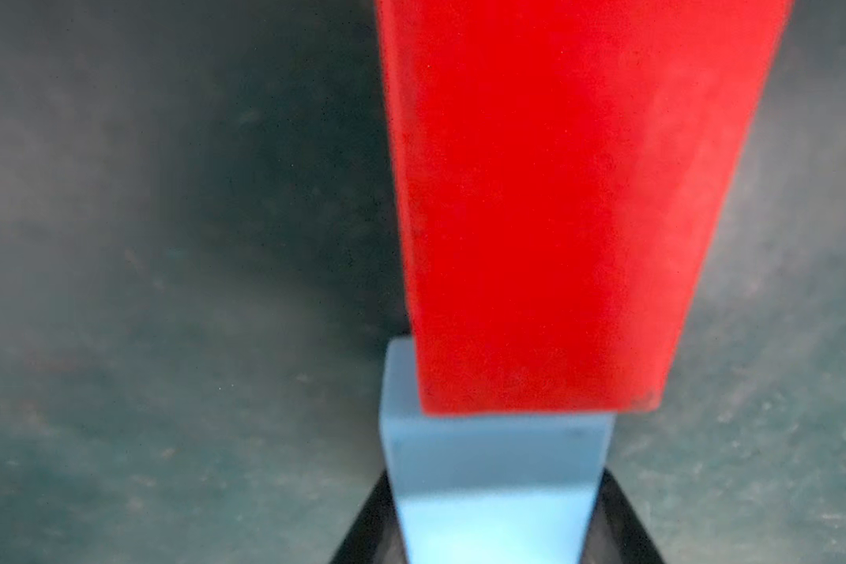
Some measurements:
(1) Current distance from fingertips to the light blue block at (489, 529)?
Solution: 1.5 cm
